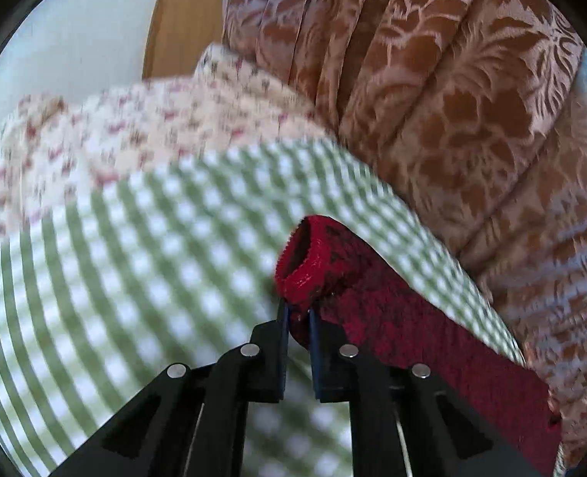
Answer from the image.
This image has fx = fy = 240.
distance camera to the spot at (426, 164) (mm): 277
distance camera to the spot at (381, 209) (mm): 300
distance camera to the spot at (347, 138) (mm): 357
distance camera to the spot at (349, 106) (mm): 323
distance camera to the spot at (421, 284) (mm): 239
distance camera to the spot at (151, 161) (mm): 224
